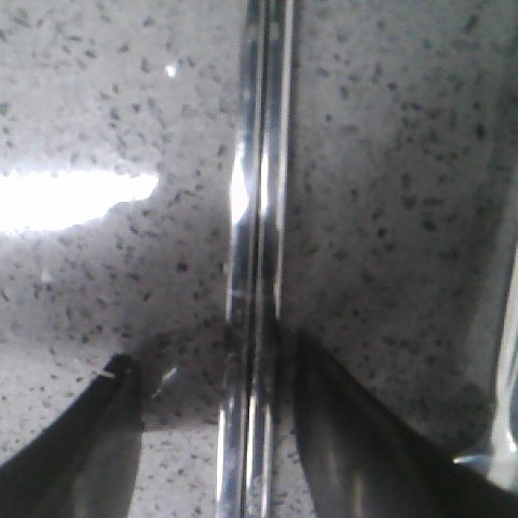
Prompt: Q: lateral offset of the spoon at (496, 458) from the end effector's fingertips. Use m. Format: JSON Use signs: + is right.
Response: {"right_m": 0.067}

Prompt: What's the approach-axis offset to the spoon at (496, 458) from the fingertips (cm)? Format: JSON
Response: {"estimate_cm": 0.8}

